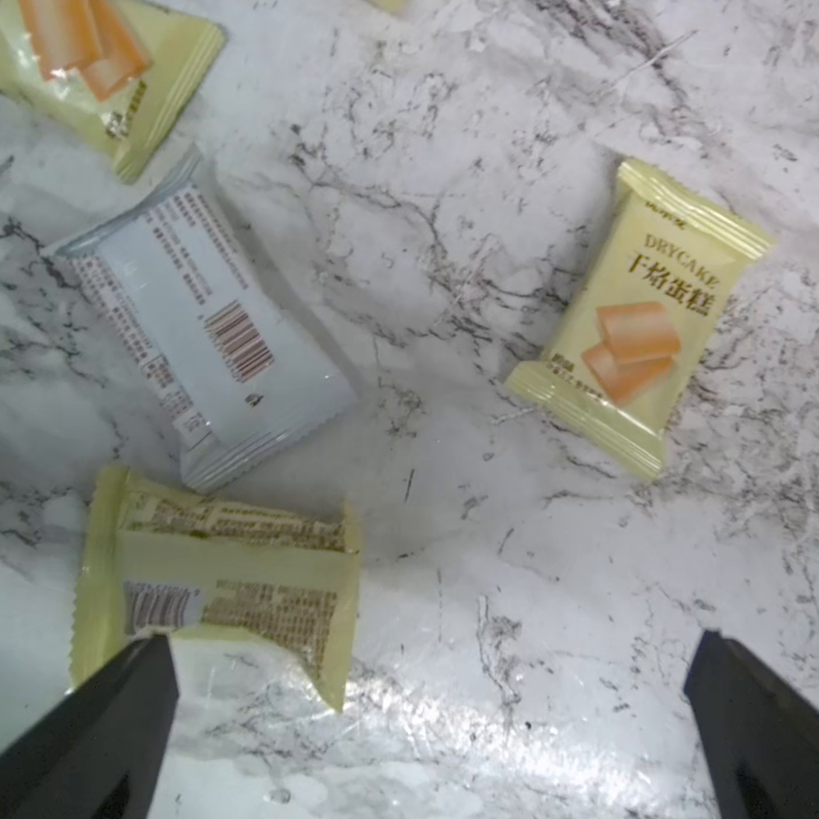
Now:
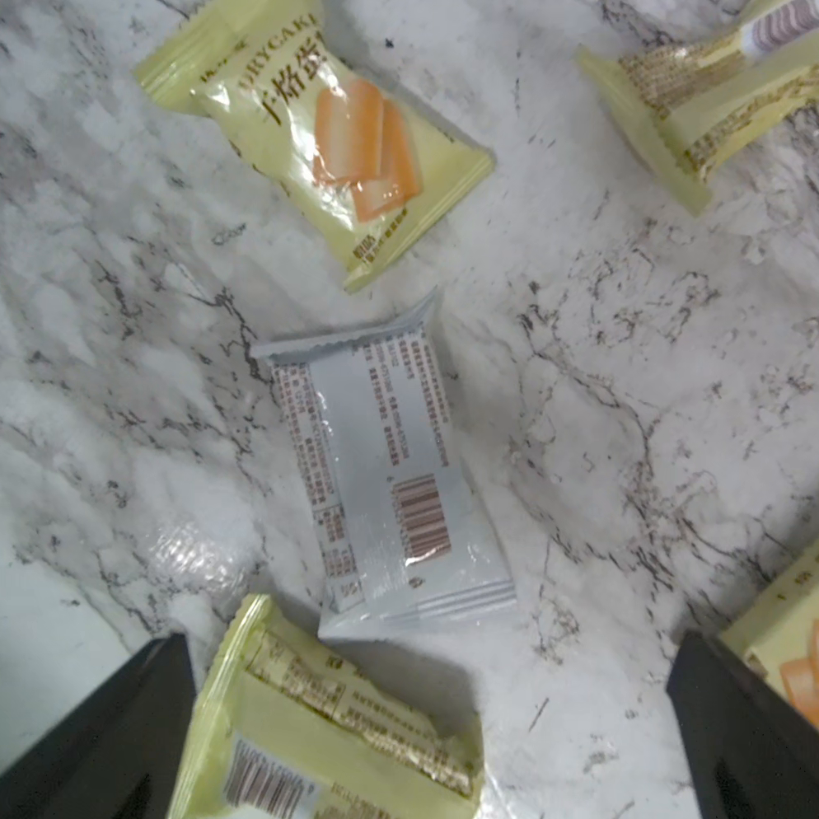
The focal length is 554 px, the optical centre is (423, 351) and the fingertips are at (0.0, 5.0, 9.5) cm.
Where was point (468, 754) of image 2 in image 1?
[337, 518]
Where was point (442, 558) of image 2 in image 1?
[269, 369]
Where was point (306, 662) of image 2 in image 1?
[172, 501]
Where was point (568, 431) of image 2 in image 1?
[362, 240]
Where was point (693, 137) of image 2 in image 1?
out of view
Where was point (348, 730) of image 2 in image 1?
[220, 535]
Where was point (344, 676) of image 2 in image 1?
[214, 503]
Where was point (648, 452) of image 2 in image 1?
[437, 235]
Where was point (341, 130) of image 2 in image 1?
[51, 21]
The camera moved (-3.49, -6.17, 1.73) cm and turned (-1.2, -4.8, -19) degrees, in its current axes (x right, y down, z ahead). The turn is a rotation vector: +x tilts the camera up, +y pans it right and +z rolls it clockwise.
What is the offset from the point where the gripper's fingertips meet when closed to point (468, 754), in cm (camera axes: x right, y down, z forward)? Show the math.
In image 1: (337, 518)
Lens distortion: small
Corrected for the turn = (337, 518) rotated by (1.2, 4.8, 19) degrees = (337, 475)
Disparity in y = 475 − 754 = -279 px
Pixels from centre = 475 − 351 = 124 px
Depth = (focal length × move down − pixels from centre × move ahead) / disparity = (554 × (-6.17) − 124 × 1.73) / (-279) = (-3418.18 − 214.52) / (-279) = -3632.7 / (-279) = 13.0 cm
Right of the camera ≈ 1.0 cm
Down from the camera ≈ 8.9 cm
From the fingertips = (right, down, depth) − fingertips = (1.0, 8.9, 13.0) − (0.0, 5.0, 9.5) = (1.0, 3.9, 3.5) cm
Between the fingers? no
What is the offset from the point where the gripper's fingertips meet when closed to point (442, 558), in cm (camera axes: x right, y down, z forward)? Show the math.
In image 1: (269, 369)
Lens distortion: small
Corrected for the turn = (269, 369) rotated by (1.2, 4.8, 19) degrees = (321, 315)
Disparity in y = 315 − 558 = -243 px
Pixels from centre = 315 − 351 = -36 px
Depth = (focal length × move down − pixels from centre × move ahead) / disparity = (554 × (-6.17) − (-36) × 1.73) / (-243) = (-3418.18 − (-62.28)) / (-243) = -3355.9 / (-243) = 13.8 cm
Right of the camera ≈ 0.5 cm
Down from the camera ≈ 4.8 cm
From the fingertips = (right, down, depth) − fingertips = (0.5, 4.8, 13.8) − (0.0, 5.0, 9.5) = (0.5, -0.2, 4.3) cm
Between the fingers? no
